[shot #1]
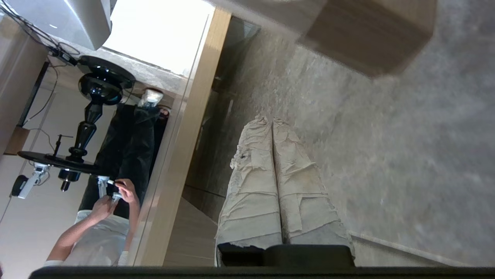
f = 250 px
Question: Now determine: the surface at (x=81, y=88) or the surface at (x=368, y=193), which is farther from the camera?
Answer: surface at (x=81, y=88)

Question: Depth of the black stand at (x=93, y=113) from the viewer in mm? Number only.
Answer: 1052

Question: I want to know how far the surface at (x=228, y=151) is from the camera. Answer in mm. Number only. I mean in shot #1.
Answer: 623

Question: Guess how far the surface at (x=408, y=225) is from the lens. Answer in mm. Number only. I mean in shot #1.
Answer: 158

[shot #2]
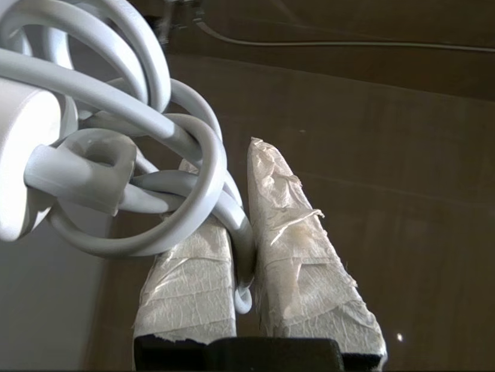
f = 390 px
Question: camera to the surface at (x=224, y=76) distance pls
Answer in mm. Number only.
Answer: 1041

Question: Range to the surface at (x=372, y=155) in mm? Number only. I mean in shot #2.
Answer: 1053

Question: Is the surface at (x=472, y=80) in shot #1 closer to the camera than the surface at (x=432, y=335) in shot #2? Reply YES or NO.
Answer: YES.

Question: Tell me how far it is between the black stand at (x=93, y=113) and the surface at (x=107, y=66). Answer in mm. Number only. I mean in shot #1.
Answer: 211

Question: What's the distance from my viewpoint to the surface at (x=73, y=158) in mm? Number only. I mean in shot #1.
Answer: 1015

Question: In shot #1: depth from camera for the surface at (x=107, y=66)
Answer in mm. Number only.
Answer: 1001

